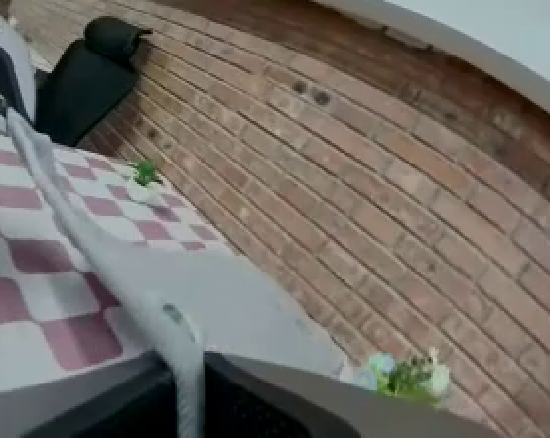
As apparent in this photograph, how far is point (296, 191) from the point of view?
753mm

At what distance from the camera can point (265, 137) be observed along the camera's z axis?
79.5cm

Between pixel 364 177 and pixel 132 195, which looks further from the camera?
pixel 364 177

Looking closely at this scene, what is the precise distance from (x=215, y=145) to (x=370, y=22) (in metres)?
0.54

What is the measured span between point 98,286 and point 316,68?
2.370 ft

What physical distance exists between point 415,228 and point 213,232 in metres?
0.49

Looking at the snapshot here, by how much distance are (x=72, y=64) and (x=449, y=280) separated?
1.44 meters

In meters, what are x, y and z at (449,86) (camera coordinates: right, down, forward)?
(0.407, -0.292, 0.630)

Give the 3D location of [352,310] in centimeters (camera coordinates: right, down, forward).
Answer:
(18.1, 20.7, 68.6)

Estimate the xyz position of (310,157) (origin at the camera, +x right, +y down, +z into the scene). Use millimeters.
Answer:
(90, -151, 746)

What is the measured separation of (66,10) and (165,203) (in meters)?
1.77

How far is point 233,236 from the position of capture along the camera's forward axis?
0.81 m

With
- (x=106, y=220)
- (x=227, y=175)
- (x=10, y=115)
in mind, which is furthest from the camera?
(x=227, y=175)

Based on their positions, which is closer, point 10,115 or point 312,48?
point 10,115

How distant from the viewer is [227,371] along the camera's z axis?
9.0 centimetres

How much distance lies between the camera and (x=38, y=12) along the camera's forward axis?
62.60 inches

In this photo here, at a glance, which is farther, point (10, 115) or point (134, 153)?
point (134, 153)

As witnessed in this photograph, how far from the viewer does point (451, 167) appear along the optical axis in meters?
0.63

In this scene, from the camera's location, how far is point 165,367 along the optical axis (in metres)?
0.09

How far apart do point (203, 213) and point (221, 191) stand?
0.279 ft

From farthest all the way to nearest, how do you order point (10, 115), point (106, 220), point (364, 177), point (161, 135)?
point (161, 135) → point (364, 177) → point (106, 220) → point (10, 115)

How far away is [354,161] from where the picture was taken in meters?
0.71

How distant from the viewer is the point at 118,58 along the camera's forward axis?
90.6 cm
